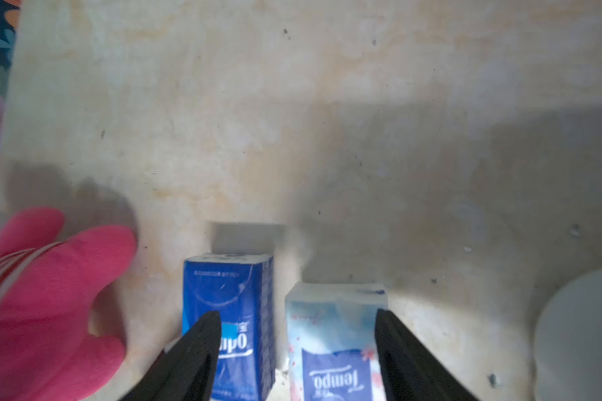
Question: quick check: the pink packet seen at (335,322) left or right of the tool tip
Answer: right

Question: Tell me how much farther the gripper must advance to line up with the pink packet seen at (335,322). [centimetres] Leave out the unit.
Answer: 1

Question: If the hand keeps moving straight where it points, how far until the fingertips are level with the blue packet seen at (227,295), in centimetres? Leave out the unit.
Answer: 3

